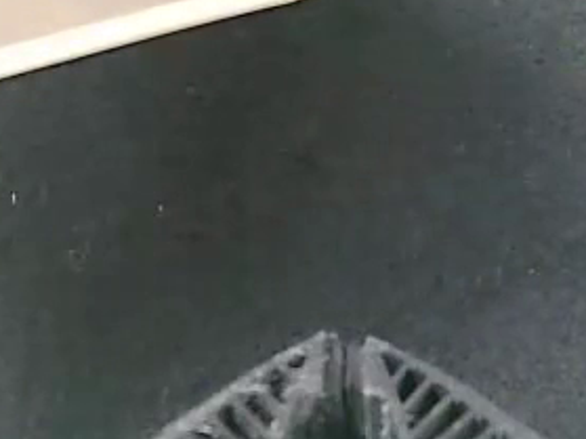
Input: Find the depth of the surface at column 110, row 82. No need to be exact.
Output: I'd estimate 11 inches.
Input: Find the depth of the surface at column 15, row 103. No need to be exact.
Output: I'd estimate 11 inches.
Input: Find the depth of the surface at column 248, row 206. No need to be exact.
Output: I'd estimate 10 inches.
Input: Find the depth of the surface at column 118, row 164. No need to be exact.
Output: I'd estimate 10 inches.
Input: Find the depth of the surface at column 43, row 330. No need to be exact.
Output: I'd estimate 9 inches.
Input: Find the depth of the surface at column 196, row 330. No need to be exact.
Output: I'd estimate 9 inches.
